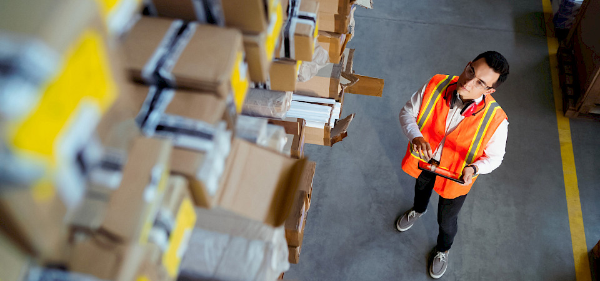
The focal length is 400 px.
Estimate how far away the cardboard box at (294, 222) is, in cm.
256.3
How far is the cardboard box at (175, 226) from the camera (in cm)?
124.6
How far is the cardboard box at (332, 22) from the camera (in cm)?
315.2
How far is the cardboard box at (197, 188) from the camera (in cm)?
123.4
